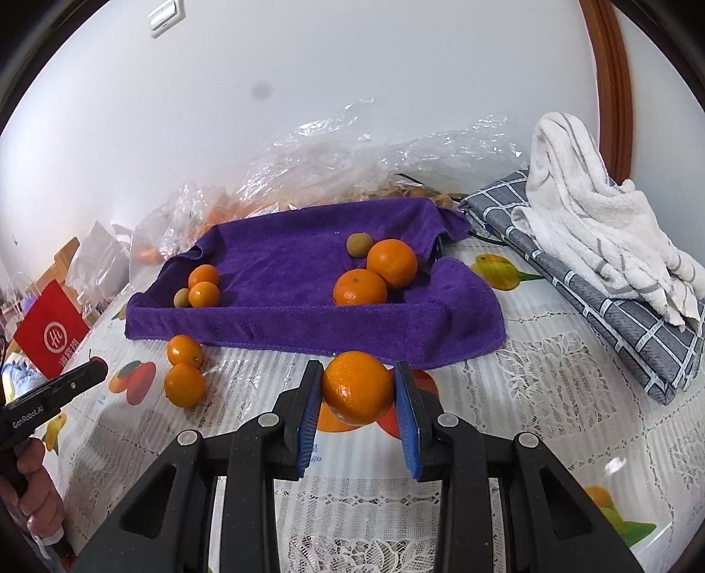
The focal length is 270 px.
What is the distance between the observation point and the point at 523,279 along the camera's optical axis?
8.68 inches

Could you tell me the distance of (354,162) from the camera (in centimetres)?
35.0

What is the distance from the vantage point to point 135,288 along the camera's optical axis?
1.167ft

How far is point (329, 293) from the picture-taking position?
0.244 m

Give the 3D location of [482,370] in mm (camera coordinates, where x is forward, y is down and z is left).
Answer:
(159, 46, -81)

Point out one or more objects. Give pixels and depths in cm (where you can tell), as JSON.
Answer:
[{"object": "grey checked cloth", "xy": [608, 300]}, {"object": "white towel", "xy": [586, 212]}, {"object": "purple towel", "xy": [287, 318], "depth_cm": 18.4}, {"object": "red bag", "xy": [49, 331]}]

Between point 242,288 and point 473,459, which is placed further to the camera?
point 242,288

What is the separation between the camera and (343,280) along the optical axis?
0.674 ft

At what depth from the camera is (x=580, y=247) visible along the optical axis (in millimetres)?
173

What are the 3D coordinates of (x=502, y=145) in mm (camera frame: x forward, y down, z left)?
(274, -199, -187)

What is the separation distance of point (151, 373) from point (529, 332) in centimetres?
33.3

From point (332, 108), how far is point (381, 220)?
222 millimetres

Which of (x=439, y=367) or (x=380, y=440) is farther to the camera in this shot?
(x=439, y=367)

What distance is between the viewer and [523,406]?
131 millimetres

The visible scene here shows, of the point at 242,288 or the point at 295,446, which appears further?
the point at 242,288

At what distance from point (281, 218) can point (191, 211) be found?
18.5 centimetres

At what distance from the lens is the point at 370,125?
1.035ft

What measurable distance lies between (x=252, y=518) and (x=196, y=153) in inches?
22.67
